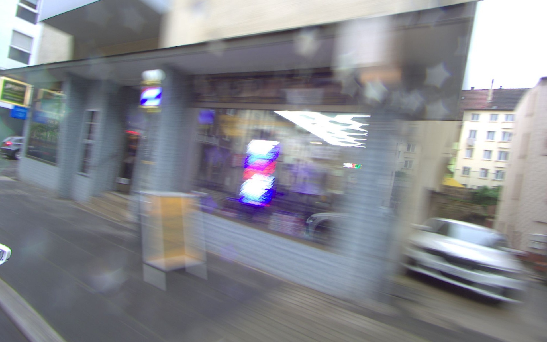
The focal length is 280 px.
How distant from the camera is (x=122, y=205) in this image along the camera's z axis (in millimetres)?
6965

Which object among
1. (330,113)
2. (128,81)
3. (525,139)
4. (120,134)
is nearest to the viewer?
(330,113)

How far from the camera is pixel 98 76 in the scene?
727 centimetres

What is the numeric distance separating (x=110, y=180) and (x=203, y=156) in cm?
266

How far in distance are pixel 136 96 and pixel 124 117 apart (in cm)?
67

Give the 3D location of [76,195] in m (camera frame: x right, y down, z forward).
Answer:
(-5.47, 0.45, 7.76)

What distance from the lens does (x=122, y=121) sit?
7.66 metres

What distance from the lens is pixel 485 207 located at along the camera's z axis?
33566mm

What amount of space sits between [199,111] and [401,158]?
13.4ft

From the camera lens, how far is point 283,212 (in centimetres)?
464

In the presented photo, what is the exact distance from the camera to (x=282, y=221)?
4314 mm

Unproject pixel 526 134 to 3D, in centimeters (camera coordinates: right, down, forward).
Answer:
(1786, -301, 1997)

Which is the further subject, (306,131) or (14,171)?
(14,171)

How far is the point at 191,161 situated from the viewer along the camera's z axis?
5.86 meters

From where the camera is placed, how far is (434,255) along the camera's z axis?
18.6ft

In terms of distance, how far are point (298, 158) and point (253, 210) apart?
17.8 ft

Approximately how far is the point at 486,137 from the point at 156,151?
187ft

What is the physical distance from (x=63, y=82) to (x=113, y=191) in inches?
161

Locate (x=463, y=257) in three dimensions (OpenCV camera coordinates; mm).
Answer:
(3594, 1449, 5345)

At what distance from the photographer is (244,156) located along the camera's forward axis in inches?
285

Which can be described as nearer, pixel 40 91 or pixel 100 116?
pixel 100 116

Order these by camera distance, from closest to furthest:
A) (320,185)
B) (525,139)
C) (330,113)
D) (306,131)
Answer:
(330,113)
(320,185)
(306,131)
(525,139)

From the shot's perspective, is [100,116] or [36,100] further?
[36,100]
